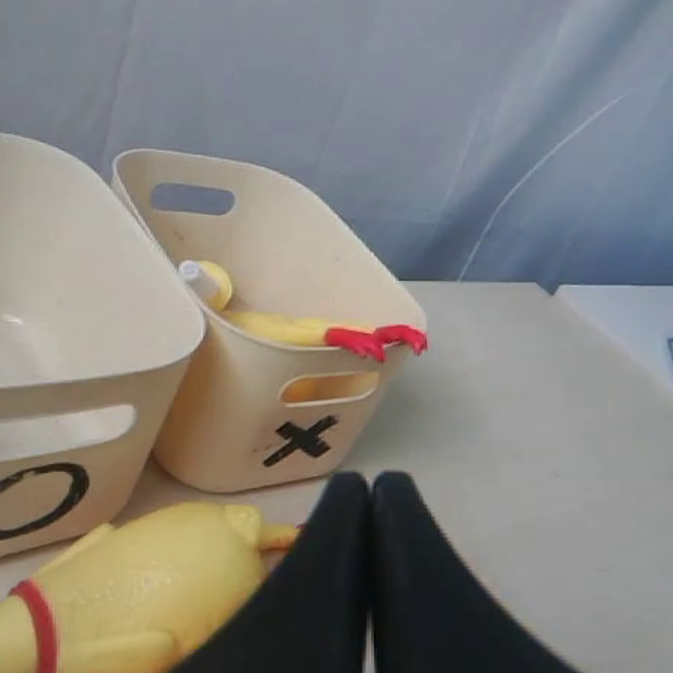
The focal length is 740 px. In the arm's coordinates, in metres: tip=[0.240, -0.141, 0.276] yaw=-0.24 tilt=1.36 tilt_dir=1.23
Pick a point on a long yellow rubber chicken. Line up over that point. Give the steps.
Long yellow rubber chicken: pixel (131, 600)
Going straight down, the gripper lands: below the picture
Offset right in the picture: about -0.012 m
Offset up in the picture: about 0.143 m
Picture right, in the arm's axes = (cos(yaw), sin(yaw)) = (cos(-0.24), sin(-0.24)) = (0.971, -0.238)
Picture up, in the arm's axes = (-sin(yaw), cos(yaw)) = (0.238, 0.971)
Move = offset right * picture right + offset up * picture up = -0.012 * (0.971, -0.238) + 0.143 * (0.238, 0.971) = (0.022, 0.142) m
New position = tip + move = (0.240, -0.141) + (0.022, 0.142) = (0.262, 0.001) m
Distance to move = sqrt(0.022^2 + 0.142^2) = 0.144 m
Lined up before moving (within 0.02 m)? 0.144 >= 0.02, so no
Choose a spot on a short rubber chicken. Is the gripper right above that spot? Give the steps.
Short rubber chicken: pixel (205, 277)
Going straight down, the gripper lands: below the picture
Offset right in the picture: about -0.034 m
Offset up in the picture: about 0.336 m
Picture right, in the arm's axes = (cos(yaw), sin(yaw)) = (cos(-0.24), sin(-0.24)) = (0.971, -0.238)
Picture up, in the arm's axes = (-sin(yaw), cos(yaw)) = (0.238, 0.971)
Move = offset right * picture right + offset up * picture up = -0.034 * (0.971, -0.238) + 0.336 * (0.238, 0.971) = (0.047, 0.334) m
New position = tip + move = (0.240, -0.141) + (0.047, 0.334) = (0.287, 0.193) m
Distance to move = sqrt(0.047^2 + 0.334^2) = 0.337 m
Lined up (within 0.02 m)? 0.337 >= 0.02, so no
